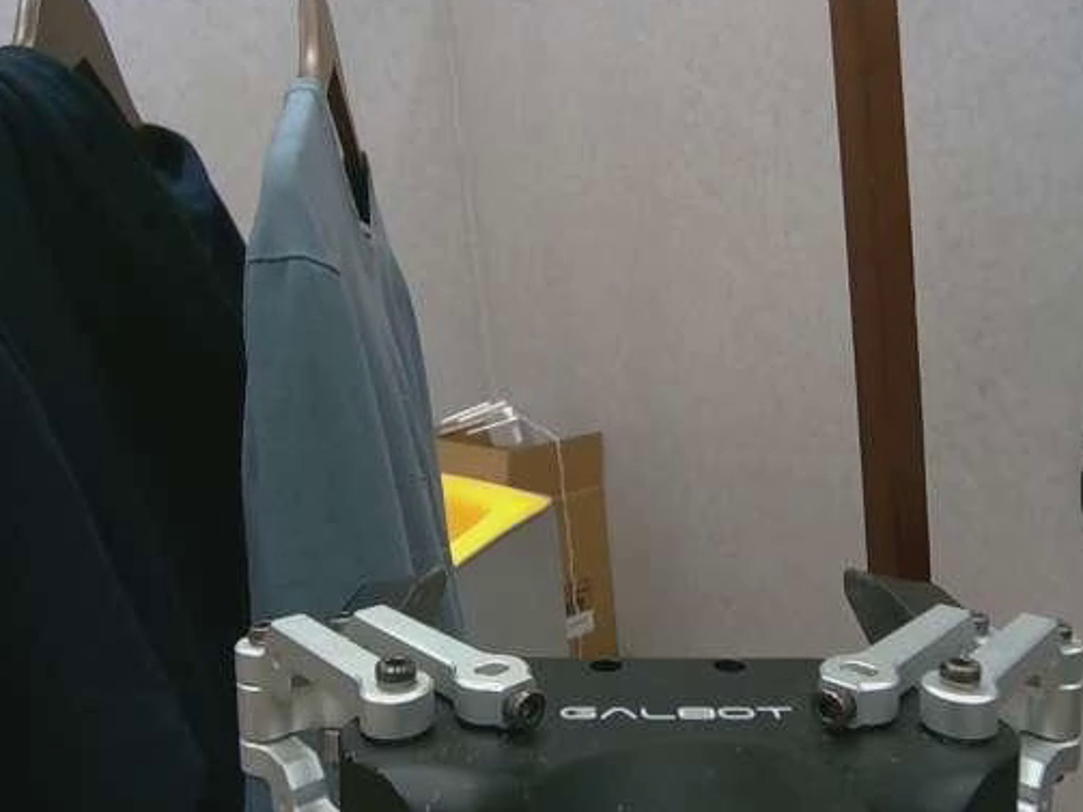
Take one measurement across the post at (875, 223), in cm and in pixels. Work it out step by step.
True span ≈ 4.8 cm
Edges: (847, 225), (909, 221)
Span in pixels = √((909 − 847)² + (225 − 221)²) = 62 px
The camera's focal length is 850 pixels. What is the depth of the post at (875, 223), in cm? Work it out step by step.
Distance = focal length × true span ÷ span in pixels = 850 × 4.8 ÷ 62 = 65.8 cm
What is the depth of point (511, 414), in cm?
260.8
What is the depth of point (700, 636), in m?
2.157
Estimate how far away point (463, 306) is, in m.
2.738
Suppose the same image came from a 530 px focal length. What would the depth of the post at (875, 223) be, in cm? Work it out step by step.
Distance = focal length × true span ÷ span in pixels = 530 × 4.8 ÷ 62 = 41.0 cm
